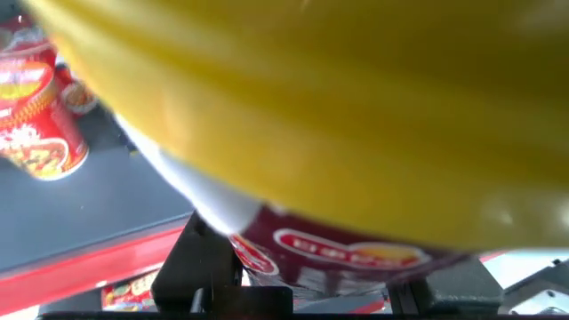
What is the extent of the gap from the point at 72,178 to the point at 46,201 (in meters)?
0.03

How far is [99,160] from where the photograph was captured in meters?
0.35

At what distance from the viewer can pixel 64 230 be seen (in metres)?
0.29

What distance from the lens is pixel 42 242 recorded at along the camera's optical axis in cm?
28.4

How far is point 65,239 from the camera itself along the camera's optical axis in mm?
286

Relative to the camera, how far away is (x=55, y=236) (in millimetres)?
288

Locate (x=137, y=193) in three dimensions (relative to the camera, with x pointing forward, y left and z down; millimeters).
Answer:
(322, 164, 32)

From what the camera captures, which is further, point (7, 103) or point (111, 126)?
point (111, 126)

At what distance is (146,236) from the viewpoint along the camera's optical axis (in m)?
0.29

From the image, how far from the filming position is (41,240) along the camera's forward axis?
28.5cm

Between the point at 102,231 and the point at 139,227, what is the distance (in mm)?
36

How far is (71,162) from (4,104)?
0.09 meters

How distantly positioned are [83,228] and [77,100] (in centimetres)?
18.2

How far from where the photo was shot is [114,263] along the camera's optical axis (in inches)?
11.46

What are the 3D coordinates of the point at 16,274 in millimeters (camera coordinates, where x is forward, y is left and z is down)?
(268, 250, 102)

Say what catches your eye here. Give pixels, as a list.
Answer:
- yellow plastic lid (356, 115)
- maroon cardboard crisp tube (338, 253)

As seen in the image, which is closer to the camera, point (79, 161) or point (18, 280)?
point (18, 280)

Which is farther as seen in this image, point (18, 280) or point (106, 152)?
point (106, 152)
